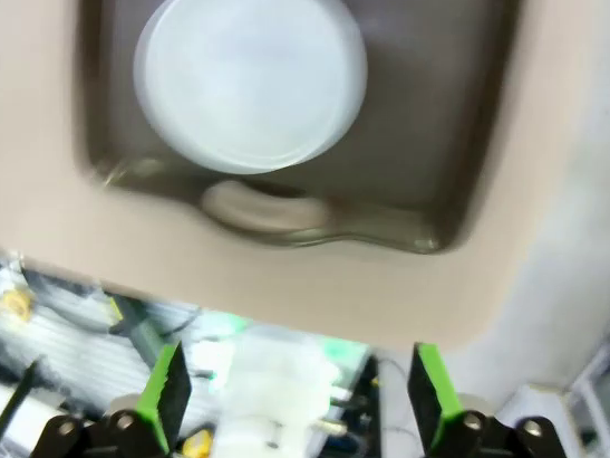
The 3D distance between point <251, 334> and point <66, 325> comes to 15 in.
The depth of point <66, 325> is 25 in.
The distance between the lens and point <603, 153> is 43 in.
The estimated distance from point <355, 124> to point <138, 301> is 17 in.
Ranking point <38, 208> and point <13, 364> by depth, the farther comes out as point <13, 364>.
The range from the camera to point <355, 124> is 10 in.
